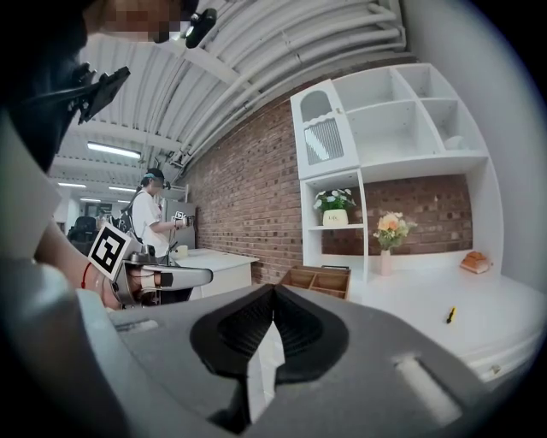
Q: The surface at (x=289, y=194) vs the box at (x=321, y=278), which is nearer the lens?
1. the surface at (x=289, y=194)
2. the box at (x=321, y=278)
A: 2.
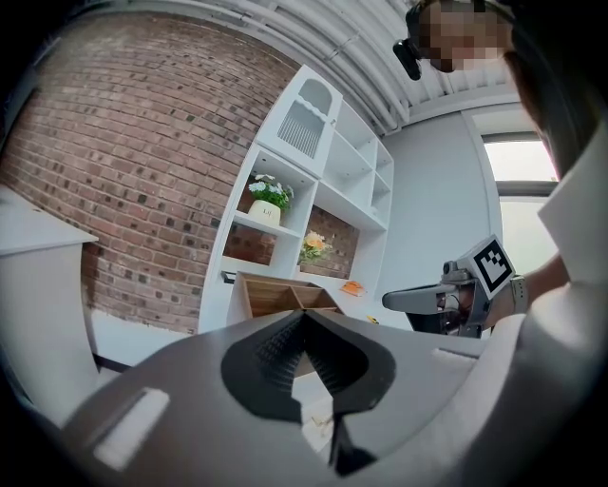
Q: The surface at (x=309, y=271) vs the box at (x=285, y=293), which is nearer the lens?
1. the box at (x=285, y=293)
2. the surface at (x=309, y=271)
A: 1.
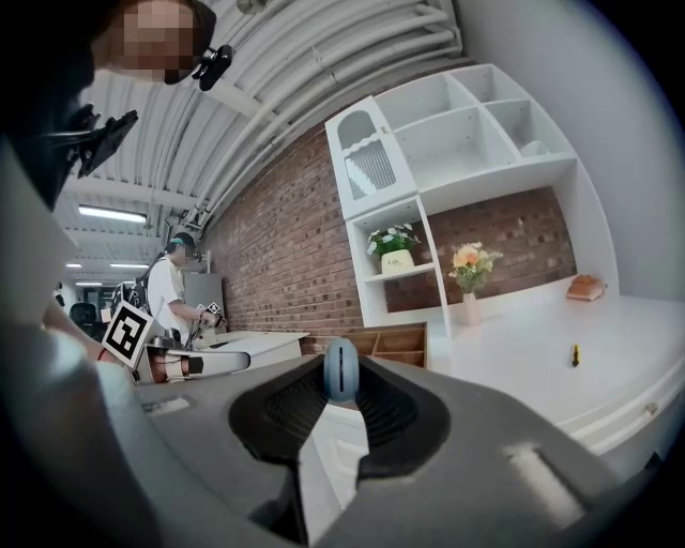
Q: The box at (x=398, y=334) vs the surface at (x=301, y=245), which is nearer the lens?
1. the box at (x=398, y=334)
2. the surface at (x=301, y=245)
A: 1.
